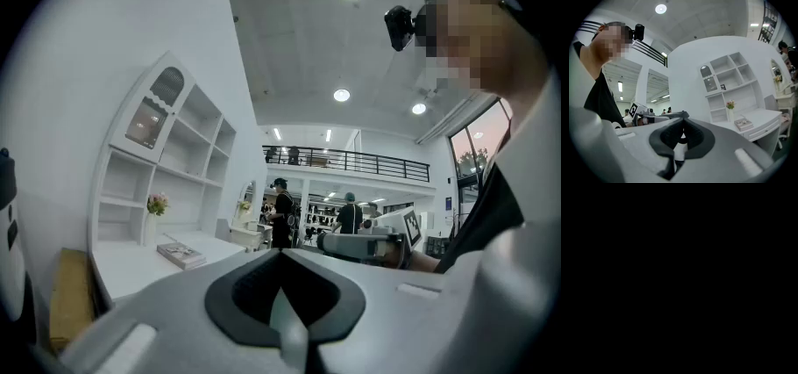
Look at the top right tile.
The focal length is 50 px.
Do you know how wide the small door at x=709, y=80 is?
A. 27.8 cm
B. 15.6 cm
=> A.
